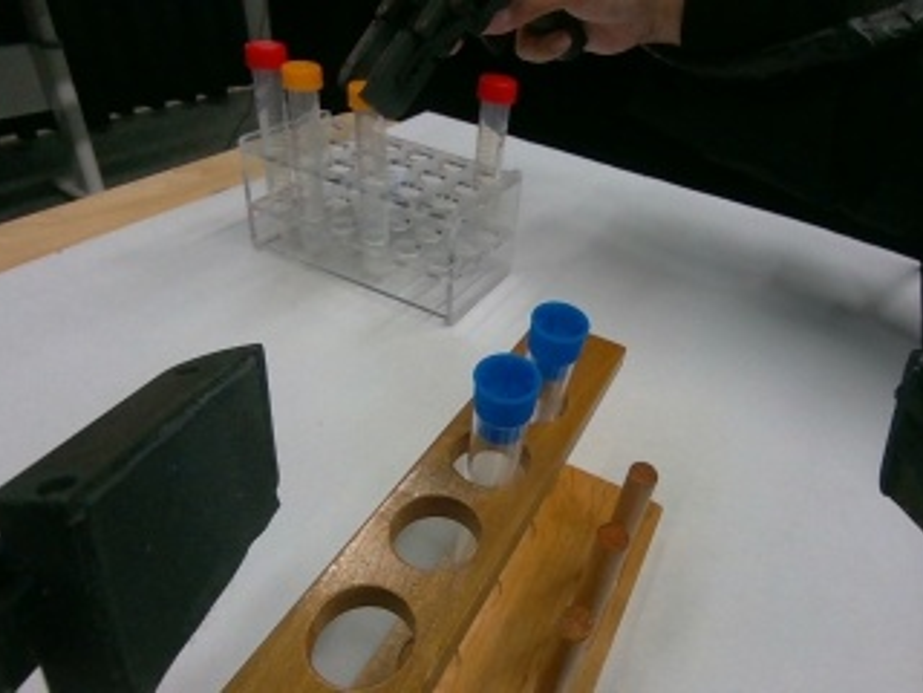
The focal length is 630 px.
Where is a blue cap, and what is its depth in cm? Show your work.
Location: (558, 330)
Edges: (532, 313), (574, 356)
Size in the image = sqrt((574 - 532)**2 + (356 - 313)**2) = 60 px
Actual size ~ 1.7 cm
Distance from the camera = focal length * actual size / size in the image = 630 * 1.7 / 60 = 17.9 cm
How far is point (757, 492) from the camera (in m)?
0.296
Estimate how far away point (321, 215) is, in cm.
37.8
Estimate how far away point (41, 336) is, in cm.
32.2
